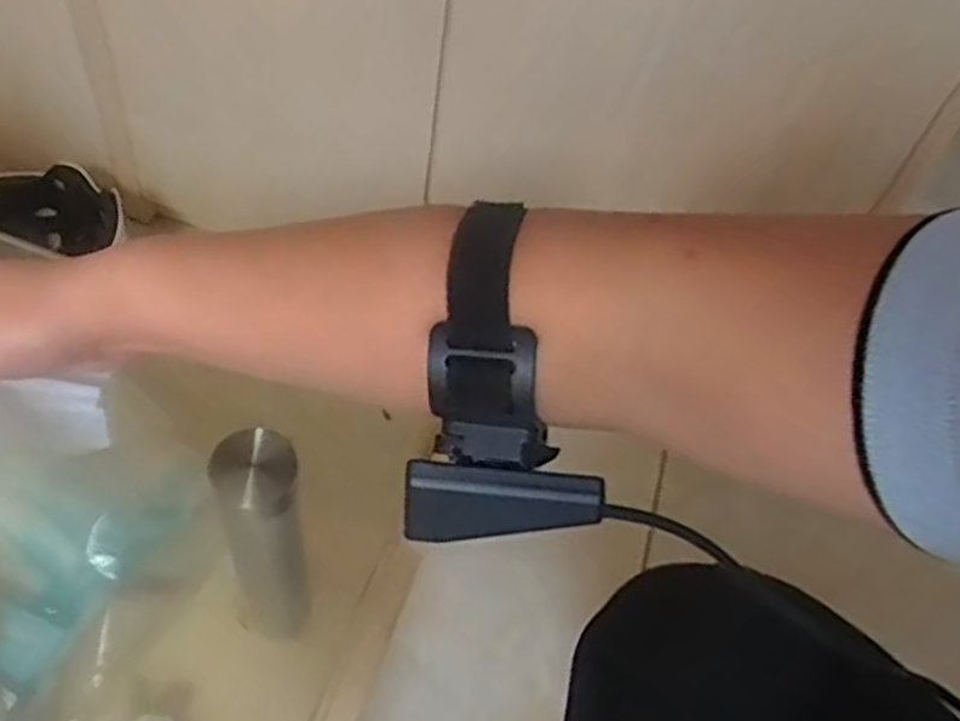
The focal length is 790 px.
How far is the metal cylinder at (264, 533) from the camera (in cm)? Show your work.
Edges: (251, 427), (270, 637)
Physical size ≈ 11.0 cm
Size in pixels = √((270 − 251)² + (637 − 427)²) = 211 px
Depth = focal length × physical size / size in pixels = 790 × 11.0 / 211 = 41.2 cm
